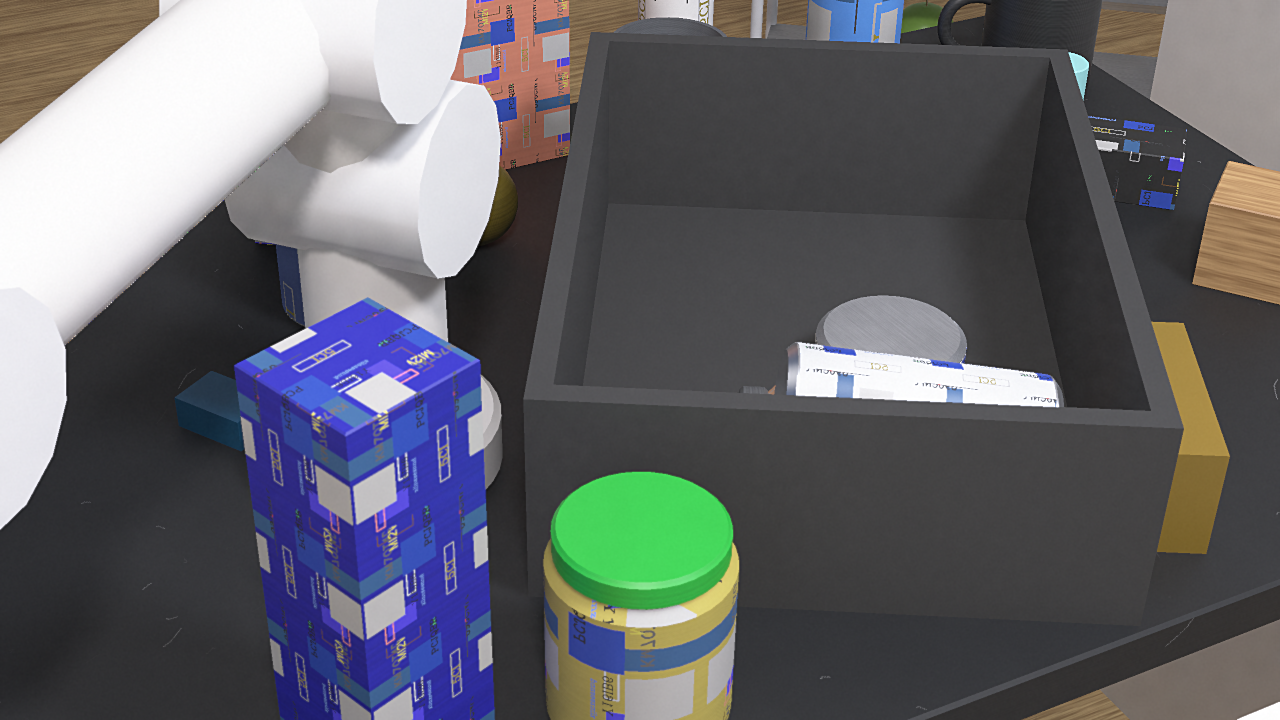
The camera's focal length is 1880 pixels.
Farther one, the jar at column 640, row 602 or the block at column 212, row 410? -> block
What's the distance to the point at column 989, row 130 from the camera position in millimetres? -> 1200
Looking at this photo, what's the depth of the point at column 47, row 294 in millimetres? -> 692
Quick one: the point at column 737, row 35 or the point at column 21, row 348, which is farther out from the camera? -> point at column 737, row 35
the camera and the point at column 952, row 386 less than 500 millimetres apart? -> No
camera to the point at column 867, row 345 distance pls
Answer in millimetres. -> 1048
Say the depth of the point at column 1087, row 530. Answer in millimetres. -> 886
